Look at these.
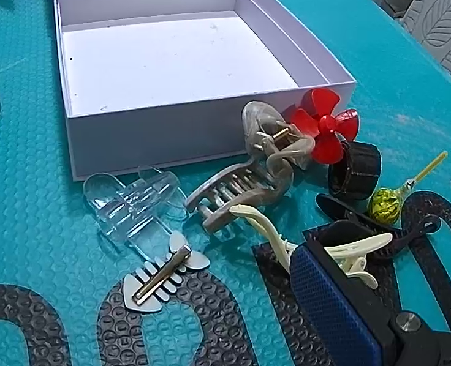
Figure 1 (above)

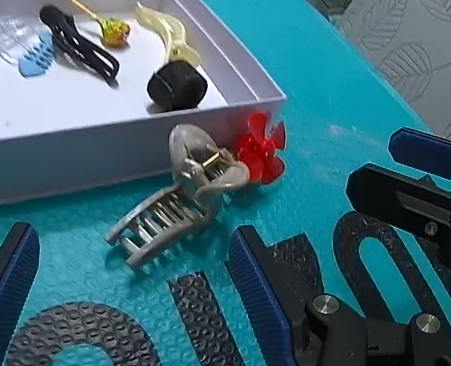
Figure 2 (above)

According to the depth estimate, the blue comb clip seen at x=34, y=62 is 28 cm from the camera.
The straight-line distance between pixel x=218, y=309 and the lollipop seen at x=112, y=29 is 26 cm.
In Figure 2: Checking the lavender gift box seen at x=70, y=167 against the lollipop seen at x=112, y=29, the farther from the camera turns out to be the lollipop.
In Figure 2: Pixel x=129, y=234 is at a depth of 21 cm.
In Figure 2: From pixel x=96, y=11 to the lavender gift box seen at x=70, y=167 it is 23 cm.
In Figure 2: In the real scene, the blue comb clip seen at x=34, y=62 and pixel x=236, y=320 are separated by 26 cm, point to point.
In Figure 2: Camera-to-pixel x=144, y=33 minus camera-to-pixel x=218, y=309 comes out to 14 cm.
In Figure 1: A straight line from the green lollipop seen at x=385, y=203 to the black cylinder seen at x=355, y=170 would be 4 cm long.
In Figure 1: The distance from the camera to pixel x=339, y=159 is 27 cm.
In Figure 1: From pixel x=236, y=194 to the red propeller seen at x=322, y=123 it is 8 cm.
